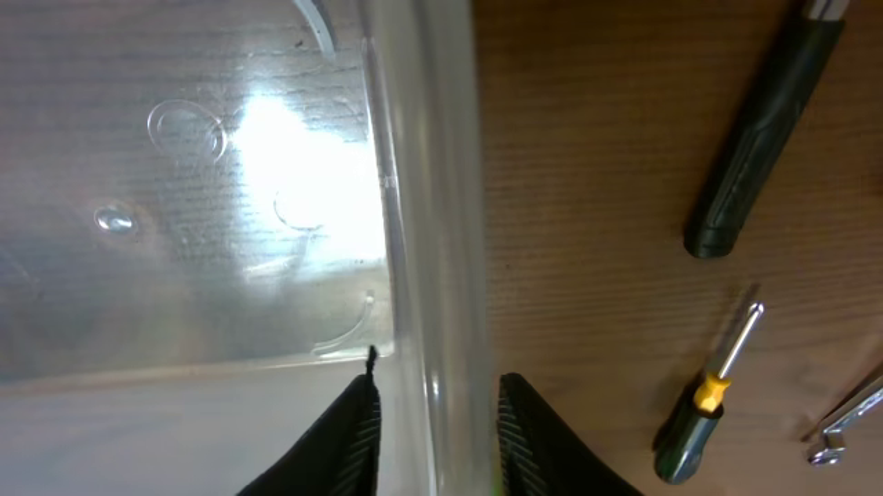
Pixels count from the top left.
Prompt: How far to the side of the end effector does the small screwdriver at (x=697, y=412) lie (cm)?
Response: 13.5 cm right, roughly.

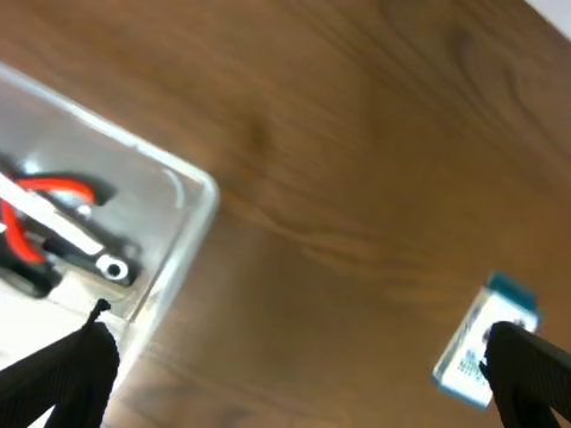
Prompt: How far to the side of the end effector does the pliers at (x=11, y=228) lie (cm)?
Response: 24.3 cm left, roughly.

